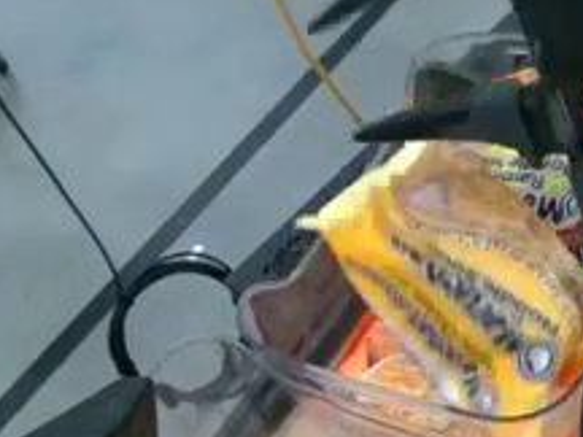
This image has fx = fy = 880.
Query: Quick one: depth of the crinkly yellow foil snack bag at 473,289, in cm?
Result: about 39.8 centimetres
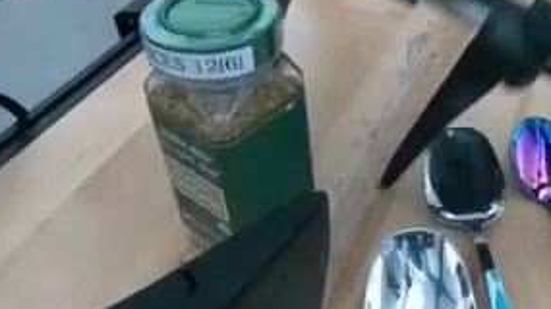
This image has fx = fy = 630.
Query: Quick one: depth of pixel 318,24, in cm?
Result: about 40.5 centimetres
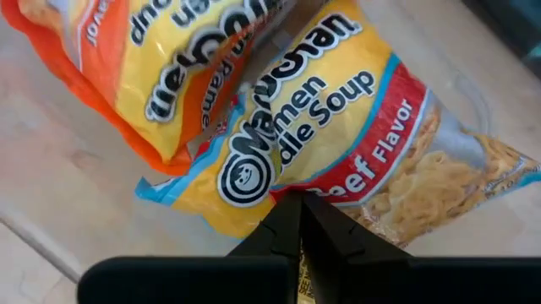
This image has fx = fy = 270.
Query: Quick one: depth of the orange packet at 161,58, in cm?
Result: about 9.1 centimetres
